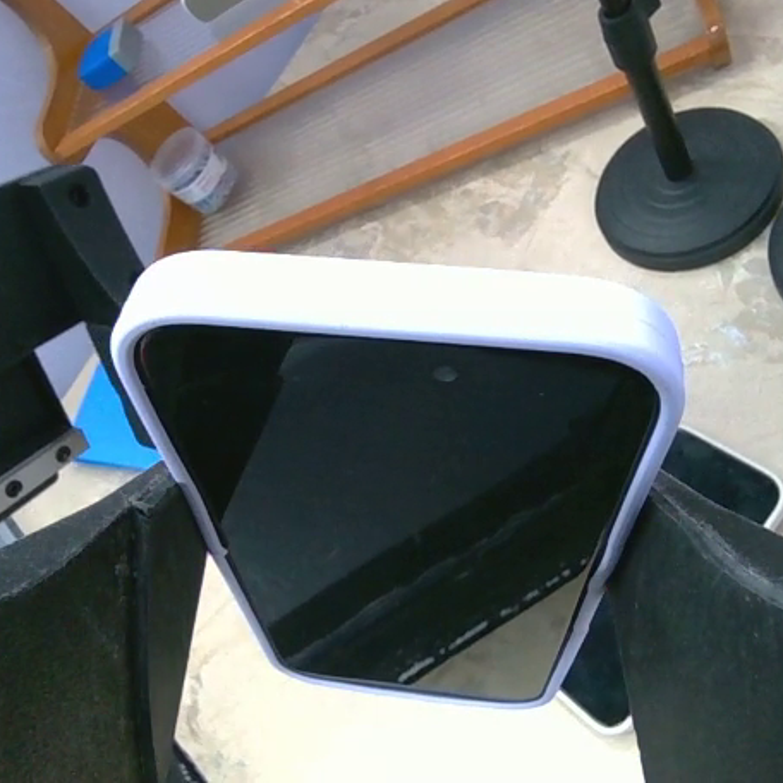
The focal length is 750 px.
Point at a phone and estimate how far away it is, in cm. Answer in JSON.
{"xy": [407, 414], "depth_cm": 10.1}
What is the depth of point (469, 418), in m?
0.10
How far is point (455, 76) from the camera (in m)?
0.61
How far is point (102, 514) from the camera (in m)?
0.10
